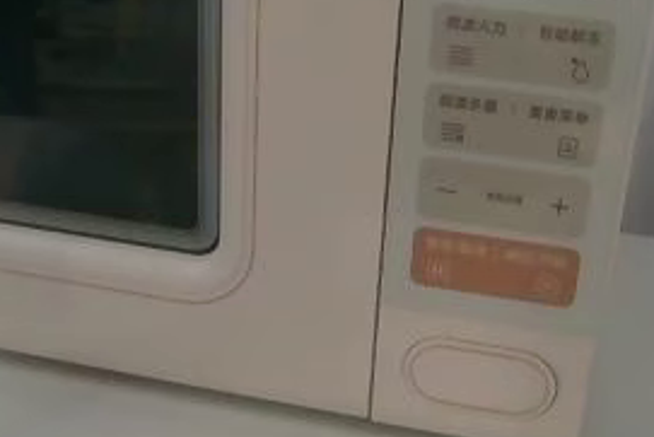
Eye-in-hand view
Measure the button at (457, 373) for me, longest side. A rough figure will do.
In real life, the button at (457, 373) is about 0.06 meters long.

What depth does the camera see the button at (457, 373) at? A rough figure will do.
Relative to the camera, the button at (457, 373) sits at a depth of 0.35 meters.

